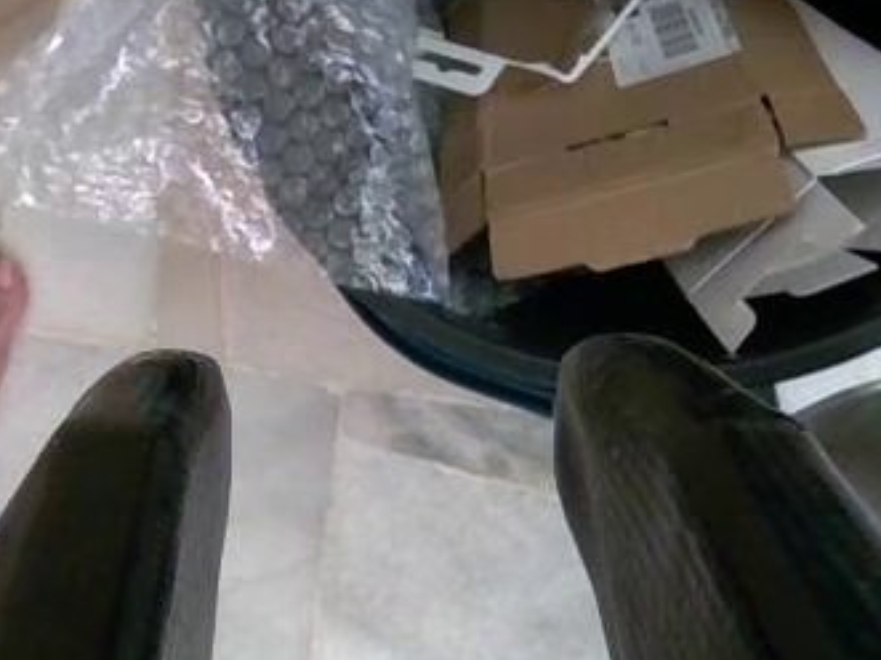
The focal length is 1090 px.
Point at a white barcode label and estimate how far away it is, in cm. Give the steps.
Location: (682, 30)
Endpoints: (615, 38), (721, 2)
Apparent span = sqrt((721 - 615)^2 + (38 - 2)^2) = 112 px
Real span ≈ 4.5 cm
Depth = focal length * real span / apparent span = 1090 * 4.5 / 112 = 43.8 cm
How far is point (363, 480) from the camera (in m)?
0.66
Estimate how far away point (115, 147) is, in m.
0.35
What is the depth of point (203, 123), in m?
0.35
